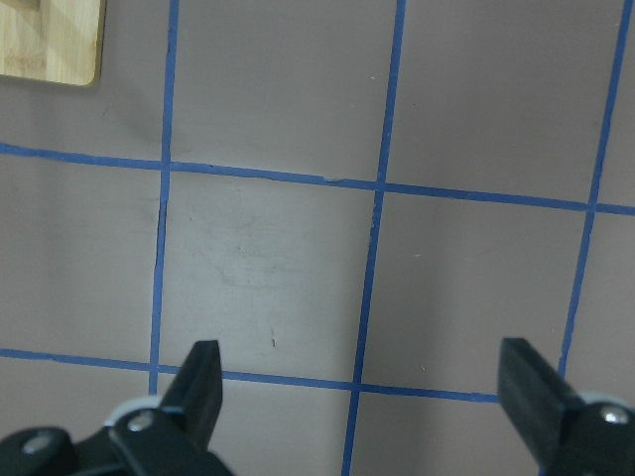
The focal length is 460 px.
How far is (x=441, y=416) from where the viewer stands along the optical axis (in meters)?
0.541

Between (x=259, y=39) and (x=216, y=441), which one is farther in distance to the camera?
(x=216, y=441)

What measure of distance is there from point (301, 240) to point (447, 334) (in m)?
0.202

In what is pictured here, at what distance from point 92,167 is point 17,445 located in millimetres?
480

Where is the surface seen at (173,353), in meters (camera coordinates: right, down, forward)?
(-0.170, 0.132, 0.533)

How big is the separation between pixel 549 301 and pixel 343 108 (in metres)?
0.323

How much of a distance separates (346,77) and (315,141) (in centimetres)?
7.8

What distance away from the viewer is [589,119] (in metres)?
0.516

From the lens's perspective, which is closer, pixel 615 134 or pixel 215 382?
pixel 215 382

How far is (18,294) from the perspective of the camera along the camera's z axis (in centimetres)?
52.6

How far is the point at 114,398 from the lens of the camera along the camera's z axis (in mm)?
536

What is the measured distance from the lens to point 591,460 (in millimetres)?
89

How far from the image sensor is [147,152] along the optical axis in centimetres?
51.4

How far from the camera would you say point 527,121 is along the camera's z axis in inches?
20.29

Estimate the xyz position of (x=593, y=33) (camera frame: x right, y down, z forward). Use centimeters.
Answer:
(30.4, -23.0, 50.9)

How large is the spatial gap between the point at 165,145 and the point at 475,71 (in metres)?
0.355

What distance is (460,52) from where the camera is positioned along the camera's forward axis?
50.9 cm

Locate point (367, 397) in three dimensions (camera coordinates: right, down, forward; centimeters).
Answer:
(5.6, 18.4, 53.9)

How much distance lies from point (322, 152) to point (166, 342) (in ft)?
0.929

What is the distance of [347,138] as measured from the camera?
515 mm

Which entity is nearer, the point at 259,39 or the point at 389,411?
the point at 259,39
